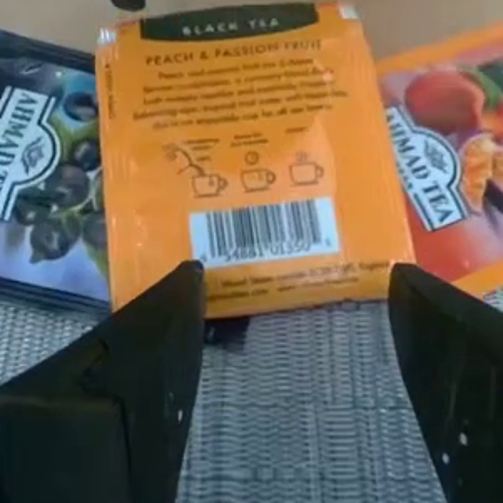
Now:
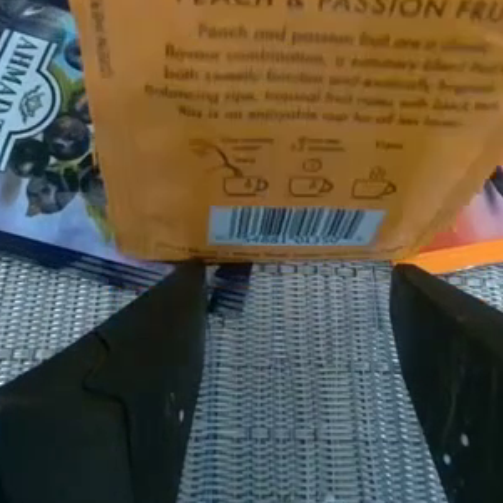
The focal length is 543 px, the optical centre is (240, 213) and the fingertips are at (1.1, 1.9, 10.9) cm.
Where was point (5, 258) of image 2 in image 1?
[13, 303]
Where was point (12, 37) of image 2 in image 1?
[14, 93]
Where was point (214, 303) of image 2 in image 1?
[216, 340]
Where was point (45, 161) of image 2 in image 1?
[48, 209]
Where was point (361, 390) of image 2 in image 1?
[367, 426]
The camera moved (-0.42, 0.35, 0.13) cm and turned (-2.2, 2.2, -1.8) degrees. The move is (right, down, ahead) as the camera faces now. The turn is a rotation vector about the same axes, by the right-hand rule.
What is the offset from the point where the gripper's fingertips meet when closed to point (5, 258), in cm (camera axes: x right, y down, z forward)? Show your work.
In image 1: (13, 303)
Lens distortion: small
With the camera's turn undone = (13, 303) rotated by (2.2, -2.2, 1.8) degrees = (-13, 275)
Parallax in x = -13 - 5 = -18 px
Pixels from centre = -13 - 240 = -253 px
Depth = (focal length · move right - pixels from centre · move ahead) / parallax = (543 · (-0.42) - (-253) · 0.13) / (-18) = (-228.06 - (-32.89)) / (-18) = -195.17 / (-18) = 10.8 cm
Right of the camera = (x - centre x) · depth / focal length = (5 - 240) · 10.8 / 543 = -4.7 cm
Down from the camera = (y - centre y) · depth / focal length = (258 - 213) · 10.8 / 543 = 0.9 cm
Offset = (right, down, depth) - fingertips = (-4.7, 0.9, 10.8) - (1.1, 1.9, 10.9) = (-5.8, -1.0, -0.1) cm
Would the fingertips close on that exact spot? no
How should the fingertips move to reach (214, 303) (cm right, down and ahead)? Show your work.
In image 1: (216, 340)
Lens distortion: small
With the camera's turn undone = (216, 340) rotated by (2.2, -2.2, 1.8) degrees = (192, 317)
Parallax in x = 192 - 214 = -22 px
Pixels from centre = 192 - 240 = -48 px
Depth = (focal length · move right - pixels from centre · move ahead) / parallax = (543 · (-0.42) - (-48) · 0.13) / (-22) = (-228.06 - (-6.24)) / (-22) = -221.82 / (-22) = 10.1 cm
Right of the camera = (x - centre x) · depth / focal length = (214 - 240) · 10.1 / 543 = -0.5 cm
Down from the camera = (y - centre y) · depth / focal length = (303 - 213) · 10.1 / 543 = 1.7 cm
Offset = (right, down, depth) - fingertips = (-0.5, 1.7, 10.1) - (1.1, 1.9, 10.9) = (-1.6, -0.2, -0.8) cm
Would the fingertips close on that exact spot? yes
